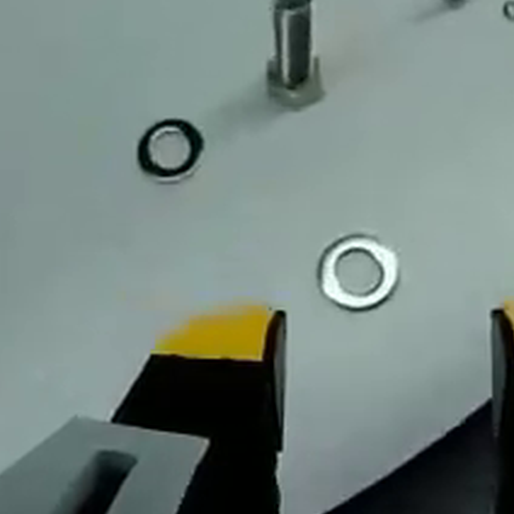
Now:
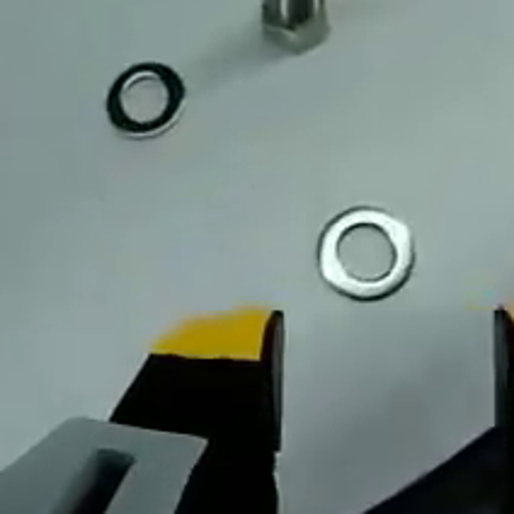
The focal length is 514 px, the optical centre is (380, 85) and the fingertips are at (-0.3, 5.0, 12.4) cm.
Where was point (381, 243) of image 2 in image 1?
[371, 264]
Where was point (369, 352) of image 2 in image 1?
[363, 356]
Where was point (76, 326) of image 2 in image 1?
[109, 340]
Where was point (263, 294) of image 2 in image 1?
[266, 301]
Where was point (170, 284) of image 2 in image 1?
[193, 303]
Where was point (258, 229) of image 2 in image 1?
[267, 255]
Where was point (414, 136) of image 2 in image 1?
[398, 176]
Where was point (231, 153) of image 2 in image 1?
[244, 194]
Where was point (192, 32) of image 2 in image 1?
[205, 92]
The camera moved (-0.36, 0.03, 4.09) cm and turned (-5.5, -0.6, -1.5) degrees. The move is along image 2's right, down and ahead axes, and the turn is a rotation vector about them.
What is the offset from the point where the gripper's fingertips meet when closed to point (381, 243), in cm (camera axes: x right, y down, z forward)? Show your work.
In image 1: (371, 264)
Lens distortion: too large to triangulate
Estimated depth ≈ 19.0 cm
Right of the camera ≈ 0.0 cm
Down from the camera ≈ 6.0 cm
Offset = (right, down, depth) - fingertips = (0.0, 6.0, 19.0) - (-0.3, 5.0, 12.4) = (0.3, 1.0, 6.6) cm
If I closed now, would that point be between the fingertips? no
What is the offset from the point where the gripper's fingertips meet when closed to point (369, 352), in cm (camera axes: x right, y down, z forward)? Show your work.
In image 1: (363, 356)
Lens distortion: too large to triangulate
Estimated depth ≈ 16.9 cm
Right of the camera ≈ -0.4 cm
Down from the camera ≈ 9.7 cm
Offset = (right, down, depth) - fingertips = (-0.4, 9.7, 16.9) - (-0.3, 5.0, 12.4) = (-0.1, 4.7, 4.5) cm
If I closed now, would that point be between the fingertips? no
